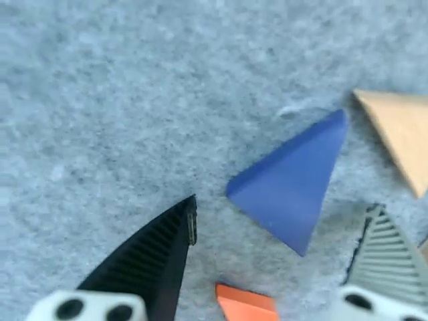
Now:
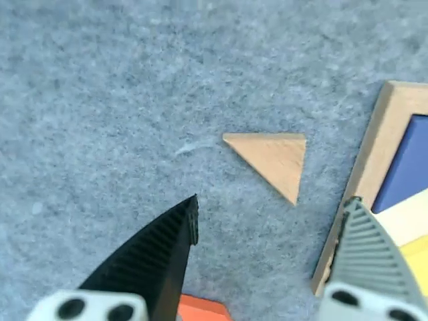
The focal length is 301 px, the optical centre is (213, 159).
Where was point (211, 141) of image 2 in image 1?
[329, 100]
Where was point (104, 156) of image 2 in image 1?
[165, 108]
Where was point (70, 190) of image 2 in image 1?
[105, 152]
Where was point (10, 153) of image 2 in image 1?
[21, 88]
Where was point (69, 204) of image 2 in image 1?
[101, 170]
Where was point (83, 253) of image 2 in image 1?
[110, 231]
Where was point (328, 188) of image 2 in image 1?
out of view
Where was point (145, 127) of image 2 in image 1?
[237, 68]
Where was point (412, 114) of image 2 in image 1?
out of view
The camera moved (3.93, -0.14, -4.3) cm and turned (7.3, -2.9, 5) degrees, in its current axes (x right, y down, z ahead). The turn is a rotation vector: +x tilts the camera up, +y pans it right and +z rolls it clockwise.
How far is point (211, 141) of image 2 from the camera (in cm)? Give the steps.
In image 1: (329, 100)
Lens distortion: small
Corrected for the turn = (329, 100) rotated by (-7.3, 2.9, -5) degrees = (340, 128)
Shift in x = 340 - 211 = 129 px
Pixels from centre = 340 - 213 = 127 px
Depth = (focal length * move right - pixels from centre * move ahead) / shift = (301 * 3.93 - 127 * (-4.3)) / 129 = (1182.93 - (-546.1)) / 129 = 1729.03 / 129 = 13.4 cm
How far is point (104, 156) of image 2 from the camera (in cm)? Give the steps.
In image 1: (165, 108)
Lens distortion: small
Corrected for the turn = (165, 108) rotated by (-7.3, 2.9, -5) degrees = (178, 151)
Shift in x = 178 - 104 = 74 px
Pixels from centre = 178 - 213 = -35 px
Depth = (focal length * move right - pixels from centre * move ahead) / shift = (301 * 3.93 - (-35) * (-4.3)) / 74 = (1182.93 - 150.5) / 74 = 1032.43 / 74 = 14.0 cm
